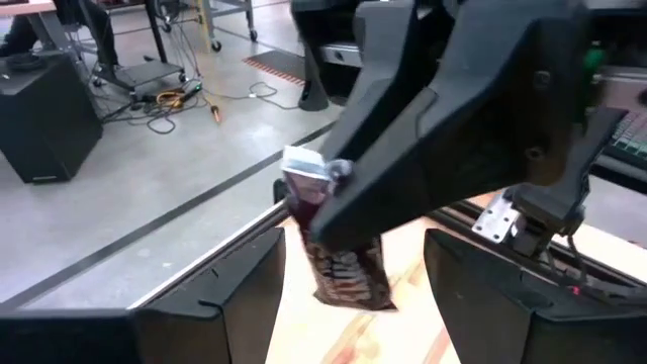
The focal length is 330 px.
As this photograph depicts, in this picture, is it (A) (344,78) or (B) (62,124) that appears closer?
(A) (344,78)

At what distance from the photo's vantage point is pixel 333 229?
86 mm

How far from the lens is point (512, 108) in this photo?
0.310 ft

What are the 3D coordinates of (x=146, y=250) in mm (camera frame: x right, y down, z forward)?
(-892, 323, 1609)

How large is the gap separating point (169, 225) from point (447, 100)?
187.6cm

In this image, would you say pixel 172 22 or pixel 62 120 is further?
pixel 172 22

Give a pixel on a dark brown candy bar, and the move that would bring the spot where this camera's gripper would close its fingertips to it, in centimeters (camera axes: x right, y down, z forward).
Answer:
(342, 265), offset (-0.5, 0.5, -1.0)

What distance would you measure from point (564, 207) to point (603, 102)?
432 millimetres

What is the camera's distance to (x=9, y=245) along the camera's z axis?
5.312 ft

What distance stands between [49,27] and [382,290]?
2903mm

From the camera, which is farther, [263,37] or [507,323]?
[263,37]

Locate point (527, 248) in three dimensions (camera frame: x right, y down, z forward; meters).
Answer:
(0.324, 0.102, 0.523)

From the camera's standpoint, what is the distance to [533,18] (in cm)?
7.6

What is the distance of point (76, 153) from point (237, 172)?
102.5 centimetres

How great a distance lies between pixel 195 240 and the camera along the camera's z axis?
1.659 meters

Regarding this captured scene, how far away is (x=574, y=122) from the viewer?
0.086 metres

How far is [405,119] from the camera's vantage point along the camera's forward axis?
0.090 meters

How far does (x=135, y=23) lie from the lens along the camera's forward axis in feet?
13.159
